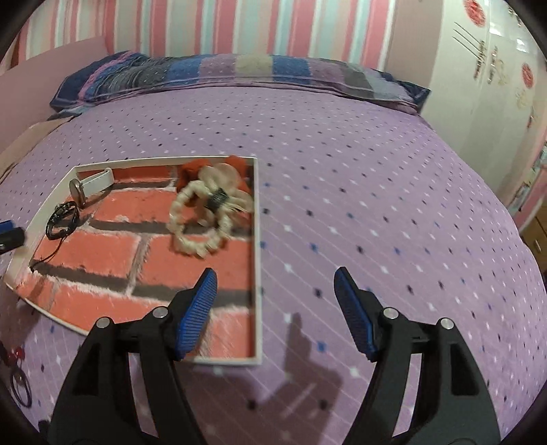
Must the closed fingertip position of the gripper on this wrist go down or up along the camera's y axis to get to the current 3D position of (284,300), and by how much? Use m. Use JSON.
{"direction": "down", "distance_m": 0.035}

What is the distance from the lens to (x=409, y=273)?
19.7cm

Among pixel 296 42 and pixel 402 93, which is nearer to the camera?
pixel 402 93

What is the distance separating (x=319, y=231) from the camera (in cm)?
23.4

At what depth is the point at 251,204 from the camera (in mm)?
215

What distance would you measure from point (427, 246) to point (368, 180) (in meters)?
0.145

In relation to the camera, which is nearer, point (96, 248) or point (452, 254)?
point (96, 248)

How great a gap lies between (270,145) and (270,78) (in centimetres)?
61.4

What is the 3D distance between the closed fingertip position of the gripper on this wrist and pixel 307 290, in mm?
68

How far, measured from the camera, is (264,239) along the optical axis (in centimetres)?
22.2

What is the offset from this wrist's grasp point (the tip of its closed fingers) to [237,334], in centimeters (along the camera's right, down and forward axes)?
(-3.0, 5.6, 1.9)

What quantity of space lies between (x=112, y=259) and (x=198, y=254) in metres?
0.102

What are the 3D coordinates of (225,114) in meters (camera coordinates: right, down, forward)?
(-0.118, -0.257, 0.476)

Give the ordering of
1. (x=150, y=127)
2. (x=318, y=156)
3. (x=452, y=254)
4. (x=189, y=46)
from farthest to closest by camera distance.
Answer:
1. (x=189, y=46)
2. (x=150, y=127)
3. (x=318, y=156)
4. (x=452, y=254)

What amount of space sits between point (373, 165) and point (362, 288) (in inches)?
10.27

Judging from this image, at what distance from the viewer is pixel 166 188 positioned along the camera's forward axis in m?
0.264

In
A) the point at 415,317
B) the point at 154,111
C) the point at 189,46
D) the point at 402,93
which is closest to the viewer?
the point at 415,317

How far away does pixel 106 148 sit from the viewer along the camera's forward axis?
348mm

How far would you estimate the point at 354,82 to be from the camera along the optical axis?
805 millimetres

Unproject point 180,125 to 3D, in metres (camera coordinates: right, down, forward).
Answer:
(-0.212, -0.211, 0.419)

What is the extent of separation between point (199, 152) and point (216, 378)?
1.075 feet

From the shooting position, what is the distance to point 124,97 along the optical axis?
2.380 feet

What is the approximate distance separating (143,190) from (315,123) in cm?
41.6

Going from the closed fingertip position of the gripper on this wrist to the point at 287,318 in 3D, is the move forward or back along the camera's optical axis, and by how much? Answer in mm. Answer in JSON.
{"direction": "forward", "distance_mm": 33}

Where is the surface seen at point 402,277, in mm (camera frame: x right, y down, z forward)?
(142, 65, 193)

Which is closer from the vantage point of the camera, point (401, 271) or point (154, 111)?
point (401, 271)

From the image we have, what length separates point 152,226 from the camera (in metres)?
0.215
